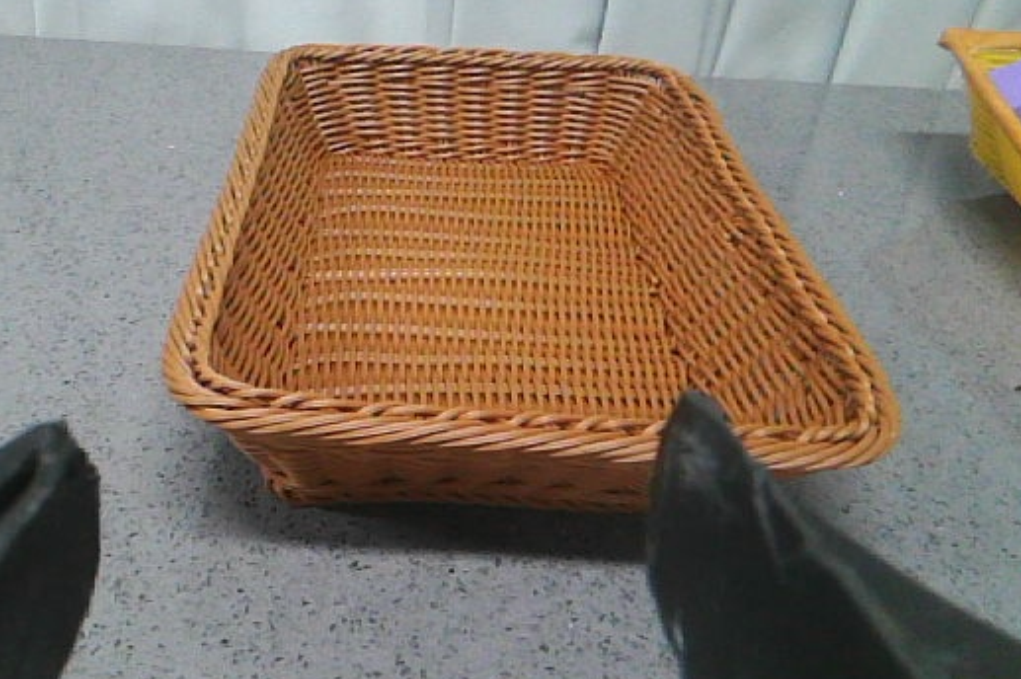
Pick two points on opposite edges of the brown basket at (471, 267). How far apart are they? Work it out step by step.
Actual size ≈ 24.2 cm
Opposite edges: (192, 271), (826, 286)
Size in pixels = √((826 - 192)² + (286 - 271)²) = 634 px
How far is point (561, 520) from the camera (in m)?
0.354
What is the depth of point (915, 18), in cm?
74.2
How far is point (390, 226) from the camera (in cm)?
50.9
